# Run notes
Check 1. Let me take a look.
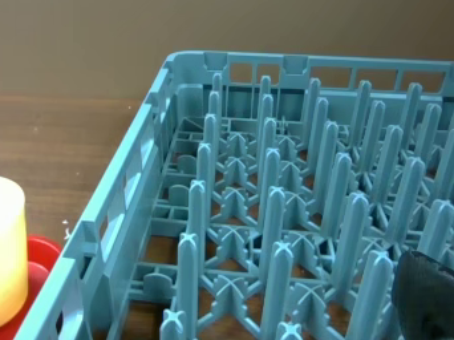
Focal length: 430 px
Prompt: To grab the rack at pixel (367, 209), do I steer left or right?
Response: right

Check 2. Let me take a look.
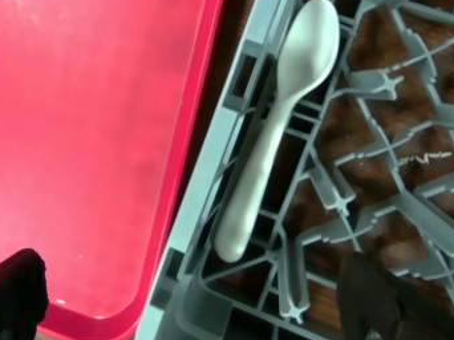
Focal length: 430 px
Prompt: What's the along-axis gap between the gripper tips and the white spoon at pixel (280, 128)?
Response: ~0.140 m

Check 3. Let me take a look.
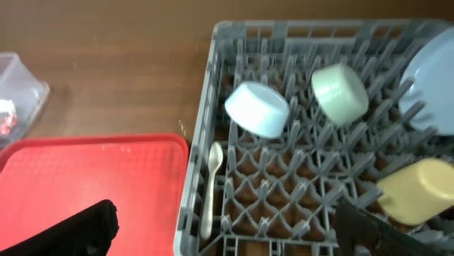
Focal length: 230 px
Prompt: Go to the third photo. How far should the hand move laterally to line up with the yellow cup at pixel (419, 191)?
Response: 0.257 m right

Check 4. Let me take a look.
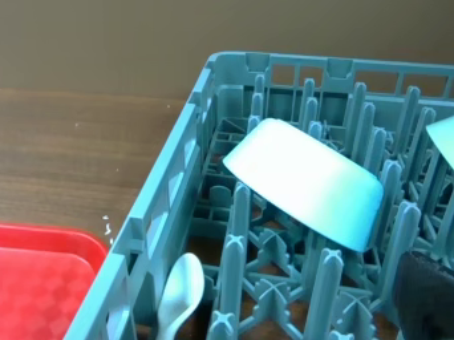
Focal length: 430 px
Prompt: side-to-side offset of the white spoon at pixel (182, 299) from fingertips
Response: 0.005 m left

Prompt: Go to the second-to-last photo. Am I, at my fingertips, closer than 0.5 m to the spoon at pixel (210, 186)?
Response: yes

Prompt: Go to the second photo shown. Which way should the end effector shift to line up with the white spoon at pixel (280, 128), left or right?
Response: right

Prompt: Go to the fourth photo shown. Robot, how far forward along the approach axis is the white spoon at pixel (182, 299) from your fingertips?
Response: ~0.128 m

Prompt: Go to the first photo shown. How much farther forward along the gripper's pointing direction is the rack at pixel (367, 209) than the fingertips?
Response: ~0.154 m

